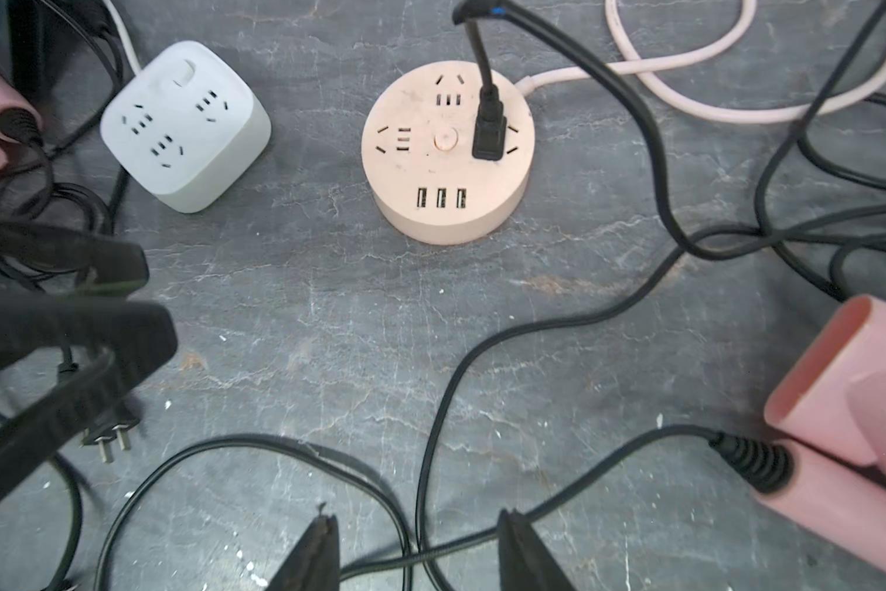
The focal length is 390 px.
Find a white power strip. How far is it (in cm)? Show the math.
Location: (184, 126)
Edge pixels: (134, 179), (238, 75)
Apparent span = √((238 - 134)² + (179 - 75)²) = 147 px
Physical span ≈ 9.7 cm
Depth = focal length × physical span / apparent span = 390 × 9.7 / 147 = 25.7 cm
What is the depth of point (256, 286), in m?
0.271
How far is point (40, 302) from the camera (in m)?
0.085
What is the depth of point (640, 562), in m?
0.209
